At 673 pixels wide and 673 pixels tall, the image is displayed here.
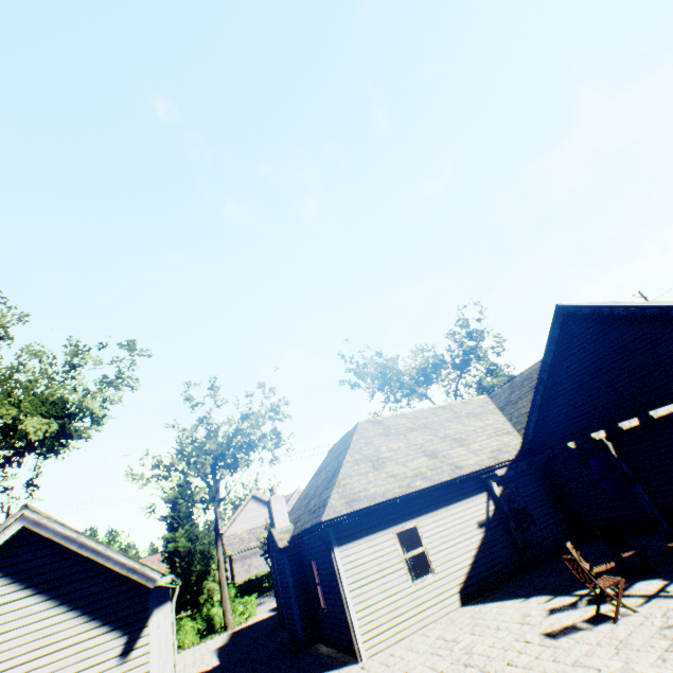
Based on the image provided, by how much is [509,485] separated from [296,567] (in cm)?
902

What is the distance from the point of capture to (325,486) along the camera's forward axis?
1391 centimetres

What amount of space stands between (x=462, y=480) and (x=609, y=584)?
5.84 metres

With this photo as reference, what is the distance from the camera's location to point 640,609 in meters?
6.64

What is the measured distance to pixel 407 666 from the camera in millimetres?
7803

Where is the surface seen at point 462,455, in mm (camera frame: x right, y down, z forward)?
(5392, 5114, 14483)

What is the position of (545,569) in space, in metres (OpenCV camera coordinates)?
(6.89, 7.73, 11.18)

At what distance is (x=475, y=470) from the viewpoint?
1323 cm

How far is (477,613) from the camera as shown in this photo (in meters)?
9.51

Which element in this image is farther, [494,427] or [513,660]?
[494,427]

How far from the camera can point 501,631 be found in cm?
787

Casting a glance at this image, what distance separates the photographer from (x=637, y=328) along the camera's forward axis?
447 inches

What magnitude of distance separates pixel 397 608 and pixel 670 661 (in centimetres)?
670

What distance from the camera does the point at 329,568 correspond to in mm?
10747

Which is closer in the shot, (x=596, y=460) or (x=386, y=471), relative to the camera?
(x=386, y=471)

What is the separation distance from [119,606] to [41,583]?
182cm

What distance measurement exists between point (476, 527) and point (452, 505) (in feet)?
3.59

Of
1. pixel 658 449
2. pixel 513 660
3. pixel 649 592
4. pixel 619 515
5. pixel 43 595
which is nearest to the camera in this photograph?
pixel 513 660

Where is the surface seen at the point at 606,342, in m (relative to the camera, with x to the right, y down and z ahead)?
(9.71, 0.27, 12.19)

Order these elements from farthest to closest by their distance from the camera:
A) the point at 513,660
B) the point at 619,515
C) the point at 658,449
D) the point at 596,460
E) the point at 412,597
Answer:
the point at 596,460, the point at 619,515, the point at 658,449, the point at 412,597, the point at 513,660

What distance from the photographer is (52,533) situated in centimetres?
802

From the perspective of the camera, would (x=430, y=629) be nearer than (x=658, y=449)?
Yes

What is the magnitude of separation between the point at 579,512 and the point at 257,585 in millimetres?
36745
